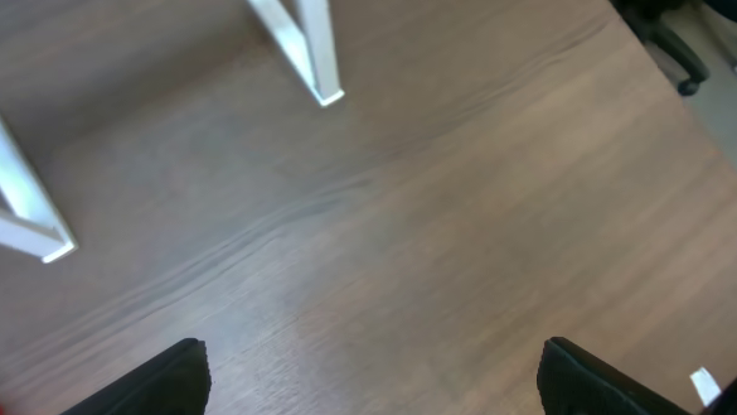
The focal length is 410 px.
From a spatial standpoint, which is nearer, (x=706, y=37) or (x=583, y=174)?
(x=583, y=174)

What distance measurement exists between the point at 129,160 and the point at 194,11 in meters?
0.171

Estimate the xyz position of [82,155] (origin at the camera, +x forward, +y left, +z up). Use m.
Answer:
(0.396, 0.273, 0.049)

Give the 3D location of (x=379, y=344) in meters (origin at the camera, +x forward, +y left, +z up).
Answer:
(0.390, -0.011, -0.131)

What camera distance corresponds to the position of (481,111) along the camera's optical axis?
0.451m

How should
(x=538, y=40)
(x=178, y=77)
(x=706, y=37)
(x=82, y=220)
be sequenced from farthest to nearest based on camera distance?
1. (x=706, y=37)
2. (x=538, y=40)
3. (x=178, y=77)
4. (x=82, y=220)

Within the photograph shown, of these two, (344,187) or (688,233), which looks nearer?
(344,187)

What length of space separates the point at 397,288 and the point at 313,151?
0.160m

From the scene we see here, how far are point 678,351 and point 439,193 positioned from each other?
300 mm

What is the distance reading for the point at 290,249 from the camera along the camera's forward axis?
40.0 centimetres

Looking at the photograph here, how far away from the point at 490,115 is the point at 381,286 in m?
0.220

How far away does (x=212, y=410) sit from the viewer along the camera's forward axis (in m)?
0.363

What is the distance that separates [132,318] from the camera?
14.64 inches

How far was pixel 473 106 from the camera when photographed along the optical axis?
0.451m

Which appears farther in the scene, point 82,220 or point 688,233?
point 688,233

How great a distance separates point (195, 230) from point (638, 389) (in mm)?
387

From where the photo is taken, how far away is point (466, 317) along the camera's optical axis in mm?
404

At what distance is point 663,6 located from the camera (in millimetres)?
1307

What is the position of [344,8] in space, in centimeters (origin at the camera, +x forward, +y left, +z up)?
(45.7, 2.6, 21.8)

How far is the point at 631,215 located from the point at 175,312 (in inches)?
18.80

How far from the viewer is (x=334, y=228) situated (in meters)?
0.408

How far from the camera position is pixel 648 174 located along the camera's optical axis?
45.7 cm

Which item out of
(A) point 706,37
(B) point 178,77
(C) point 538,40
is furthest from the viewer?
(A) point 706,37
